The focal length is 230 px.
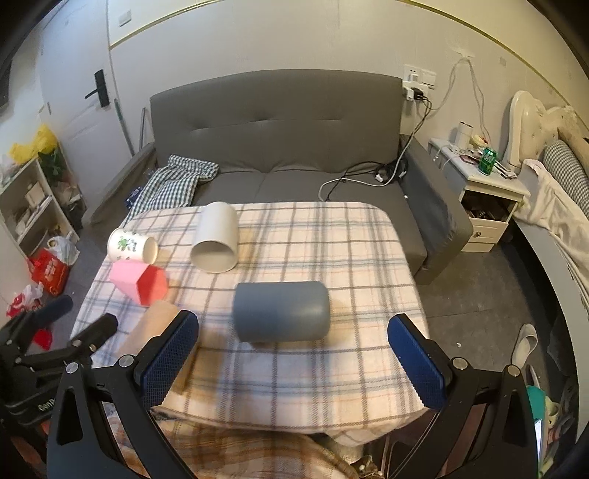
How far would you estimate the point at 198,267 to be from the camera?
0.327 m

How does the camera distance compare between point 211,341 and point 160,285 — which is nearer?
point 211,341

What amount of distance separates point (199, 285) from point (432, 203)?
69.5 centimetres

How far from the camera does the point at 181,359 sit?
8.2cm

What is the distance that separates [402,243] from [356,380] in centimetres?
53.3

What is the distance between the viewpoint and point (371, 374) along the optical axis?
0.739 feet

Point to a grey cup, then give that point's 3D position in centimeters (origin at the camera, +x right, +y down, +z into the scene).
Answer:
[282, 311], at (-1.2, 6.5, 22.2)

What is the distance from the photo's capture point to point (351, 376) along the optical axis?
8.91 inches

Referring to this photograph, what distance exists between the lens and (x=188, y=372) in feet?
0.748

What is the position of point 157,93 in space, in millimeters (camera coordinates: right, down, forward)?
(-691, -777, 790)

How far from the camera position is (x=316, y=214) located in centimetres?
42.5

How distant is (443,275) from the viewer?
891 millimetres

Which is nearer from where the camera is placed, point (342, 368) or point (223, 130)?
point (342, 368)

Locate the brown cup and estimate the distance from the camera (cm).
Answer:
(155,324), 18.8 cm

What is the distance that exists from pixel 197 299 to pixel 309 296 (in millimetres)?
175

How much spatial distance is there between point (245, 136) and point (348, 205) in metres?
0.660

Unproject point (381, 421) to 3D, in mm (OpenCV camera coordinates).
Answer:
(96, 193, 183)

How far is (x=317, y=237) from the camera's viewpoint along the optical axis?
0.384 m

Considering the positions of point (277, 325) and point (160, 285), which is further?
point (160, 285)
